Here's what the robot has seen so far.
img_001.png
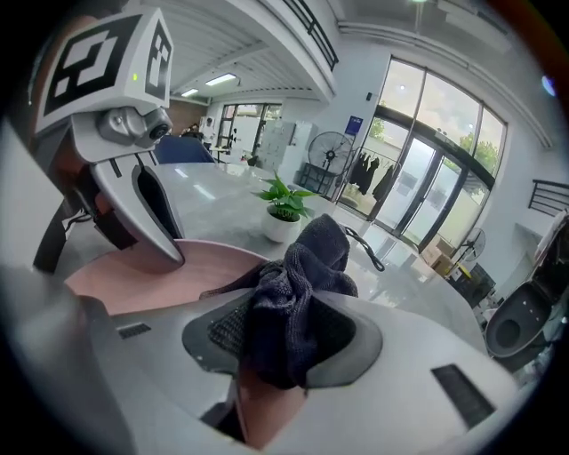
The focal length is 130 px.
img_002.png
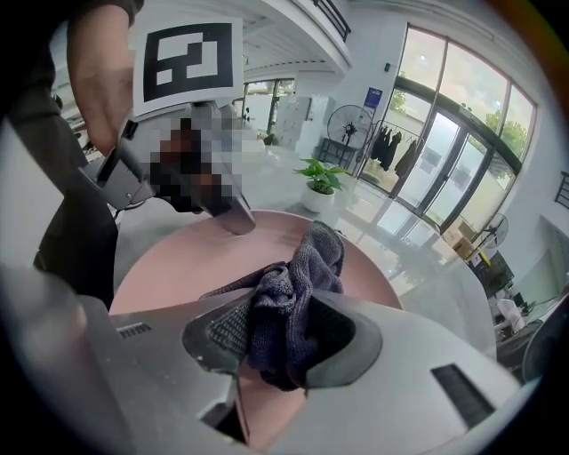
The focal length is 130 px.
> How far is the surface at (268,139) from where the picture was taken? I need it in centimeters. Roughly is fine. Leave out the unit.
324
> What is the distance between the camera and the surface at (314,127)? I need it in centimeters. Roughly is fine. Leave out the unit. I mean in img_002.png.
260
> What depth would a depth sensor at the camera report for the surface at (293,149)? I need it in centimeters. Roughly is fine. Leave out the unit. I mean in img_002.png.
317
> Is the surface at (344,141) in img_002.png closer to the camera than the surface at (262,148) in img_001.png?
yes
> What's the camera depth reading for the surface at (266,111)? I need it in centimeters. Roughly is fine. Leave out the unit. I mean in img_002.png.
379
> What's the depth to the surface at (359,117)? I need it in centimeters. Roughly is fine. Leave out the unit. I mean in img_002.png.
223
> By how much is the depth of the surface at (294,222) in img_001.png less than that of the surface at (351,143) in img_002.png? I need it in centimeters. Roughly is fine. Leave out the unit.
235
